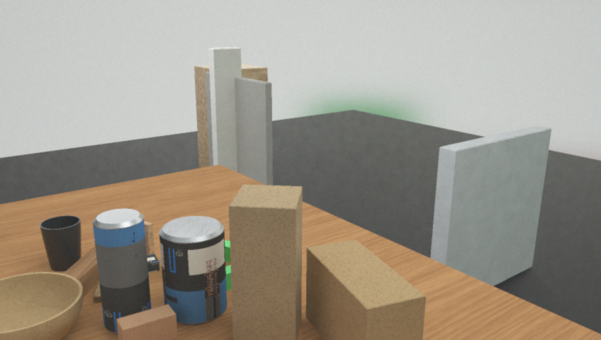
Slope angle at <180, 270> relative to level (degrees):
90 degrees
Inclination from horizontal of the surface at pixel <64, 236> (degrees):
86 degrees
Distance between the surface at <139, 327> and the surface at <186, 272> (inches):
2.9 inches
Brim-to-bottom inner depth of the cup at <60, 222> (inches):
2.3 inches
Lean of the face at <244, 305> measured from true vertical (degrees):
0 degrees
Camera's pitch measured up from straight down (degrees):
74 degrees
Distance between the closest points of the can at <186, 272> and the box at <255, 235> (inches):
1.0 inches
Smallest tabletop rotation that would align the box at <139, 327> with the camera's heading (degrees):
57 degrees
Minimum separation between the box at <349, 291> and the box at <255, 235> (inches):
0.2 inches
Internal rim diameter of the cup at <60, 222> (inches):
1.9 inches
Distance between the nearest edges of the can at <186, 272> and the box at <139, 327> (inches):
0.3 inches
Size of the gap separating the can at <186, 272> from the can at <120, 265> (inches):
0.6 inches
